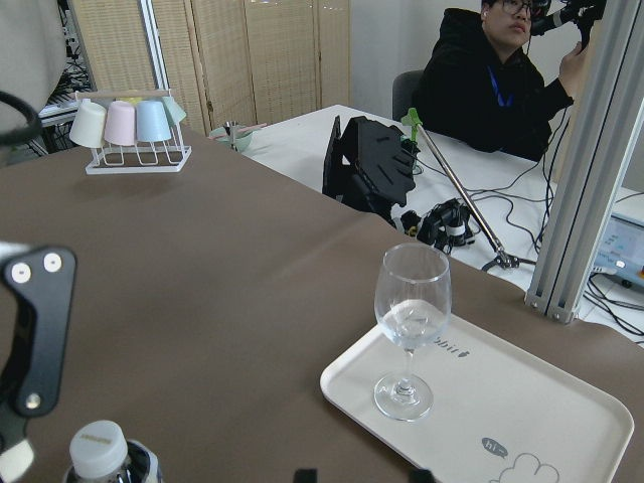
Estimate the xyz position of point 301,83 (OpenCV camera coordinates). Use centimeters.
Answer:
(-11.8, -84.7, 250.8)

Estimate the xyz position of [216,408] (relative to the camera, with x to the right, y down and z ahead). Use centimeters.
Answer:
(-12.6, 20.0, 55.3)

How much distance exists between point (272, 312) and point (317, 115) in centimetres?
121.7

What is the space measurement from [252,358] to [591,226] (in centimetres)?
45.9

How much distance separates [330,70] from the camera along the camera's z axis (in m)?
2.644

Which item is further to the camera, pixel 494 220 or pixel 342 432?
pixel 494 220

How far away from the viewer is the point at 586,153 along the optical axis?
21.28 inches

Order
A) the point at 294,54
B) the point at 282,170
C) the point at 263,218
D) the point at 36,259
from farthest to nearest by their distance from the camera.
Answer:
the point at 294,54, the point at 282,170, the point at 263,218, the point at 36,259

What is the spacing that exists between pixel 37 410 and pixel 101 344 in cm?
44.8

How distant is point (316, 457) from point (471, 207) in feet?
2.386

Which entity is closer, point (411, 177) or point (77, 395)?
point (77, 395)

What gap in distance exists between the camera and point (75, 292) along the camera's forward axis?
0.747 m

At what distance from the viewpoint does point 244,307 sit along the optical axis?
0.702 metres

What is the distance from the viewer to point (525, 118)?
1336 millimetres

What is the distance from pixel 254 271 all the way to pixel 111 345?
24.2cm

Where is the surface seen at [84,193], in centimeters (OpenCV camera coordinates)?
(-53.6, -10.4, 104.2)

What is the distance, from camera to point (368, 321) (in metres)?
0.667

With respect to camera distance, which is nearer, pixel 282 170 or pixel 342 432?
pixel 342 432

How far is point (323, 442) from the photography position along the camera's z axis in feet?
1.677

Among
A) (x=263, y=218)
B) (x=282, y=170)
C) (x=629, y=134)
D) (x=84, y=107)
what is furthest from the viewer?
(x=282, y=170)

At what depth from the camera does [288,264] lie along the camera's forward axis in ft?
2.597

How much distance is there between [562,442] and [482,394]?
93mm

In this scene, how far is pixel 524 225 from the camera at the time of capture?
3.519 feet
